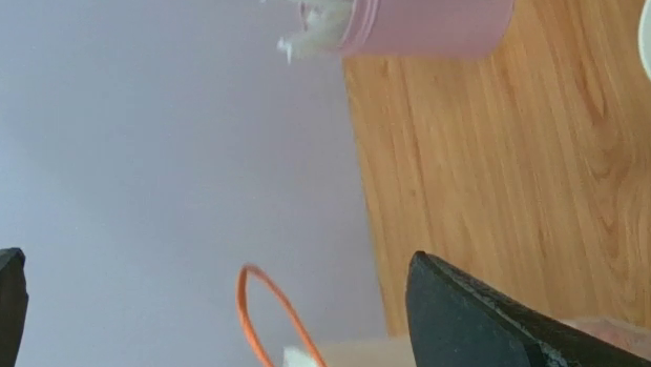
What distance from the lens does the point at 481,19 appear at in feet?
2.035

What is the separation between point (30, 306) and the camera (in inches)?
25.21

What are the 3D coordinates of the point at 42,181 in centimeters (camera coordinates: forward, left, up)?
(67.4, 29.4, 0.2)

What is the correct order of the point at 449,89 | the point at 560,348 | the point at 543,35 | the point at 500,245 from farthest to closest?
the point at 449,89, the point at 500,245, the point at 543,35, the point at 560,348

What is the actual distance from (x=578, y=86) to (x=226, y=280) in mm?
393

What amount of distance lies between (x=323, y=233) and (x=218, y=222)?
0.130m

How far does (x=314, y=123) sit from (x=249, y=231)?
0.538 ft

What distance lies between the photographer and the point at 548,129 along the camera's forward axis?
23.47 inches

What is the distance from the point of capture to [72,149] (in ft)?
2.287

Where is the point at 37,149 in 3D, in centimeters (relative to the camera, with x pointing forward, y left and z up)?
(67.9, 30.2, 3.5)

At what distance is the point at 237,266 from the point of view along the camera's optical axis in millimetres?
751

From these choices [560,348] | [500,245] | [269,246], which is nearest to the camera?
[560,348]

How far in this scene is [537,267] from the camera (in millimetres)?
612

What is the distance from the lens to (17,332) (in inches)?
5.30

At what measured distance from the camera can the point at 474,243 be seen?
680mm

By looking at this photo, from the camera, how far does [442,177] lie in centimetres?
71.7

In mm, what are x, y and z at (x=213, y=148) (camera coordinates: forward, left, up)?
(772, 129, 40)

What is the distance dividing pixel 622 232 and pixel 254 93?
434mm

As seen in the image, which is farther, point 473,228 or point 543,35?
point 473,228

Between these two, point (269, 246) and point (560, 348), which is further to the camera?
point (269, 246)

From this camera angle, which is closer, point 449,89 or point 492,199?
point 492,199

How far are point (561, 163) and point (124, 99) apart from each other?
445 millimetres

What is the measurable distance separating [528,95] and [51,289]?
0.482m
